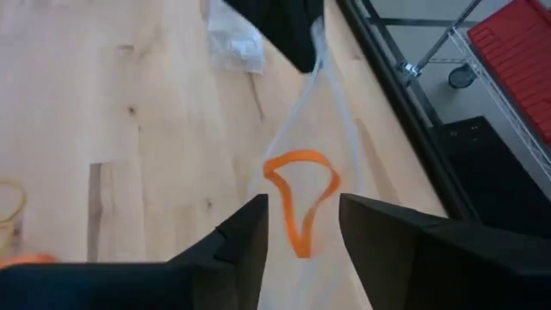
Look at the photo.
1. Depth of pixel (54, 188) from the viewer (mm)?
243 mm
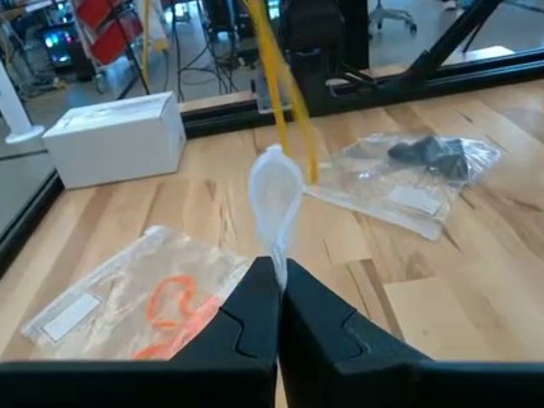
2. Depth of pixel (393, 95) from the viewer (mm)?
606 mm
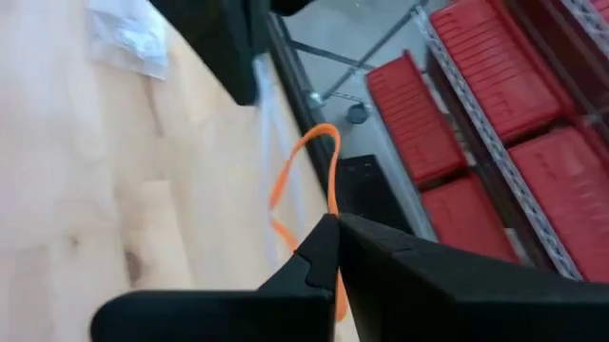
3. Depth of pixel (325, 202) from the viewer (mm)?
387 mm
